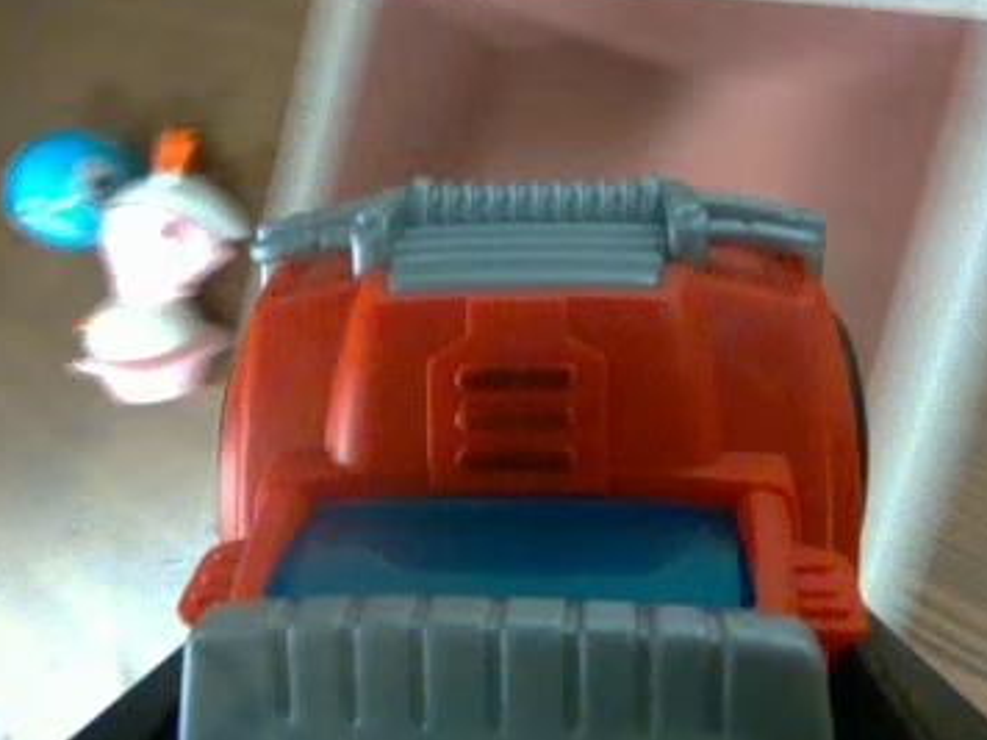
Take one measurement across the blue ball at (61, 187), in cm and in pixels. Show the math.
True size ≈ 6.1 cm
Edge pixels: (30, 233), (98, 136)
Size in the image = sqrt((98 - 30)^2 + (233 - 136)^2) = 118 px
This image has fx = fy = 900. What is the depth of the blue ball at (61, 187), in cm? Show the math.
Depth = focal length * true size / size in the image = 900 * 6.1 / 118 = 46.5 cm
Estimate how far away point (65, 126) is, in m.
0.539
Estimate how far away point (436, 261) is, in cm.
8.0
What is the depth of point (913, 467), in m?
0.263
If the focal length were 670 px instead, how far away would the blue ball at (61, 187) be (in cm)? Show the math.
Depth = focal length * true size / size in the image = 670 * 6.1 / 118 = 34.6 cm
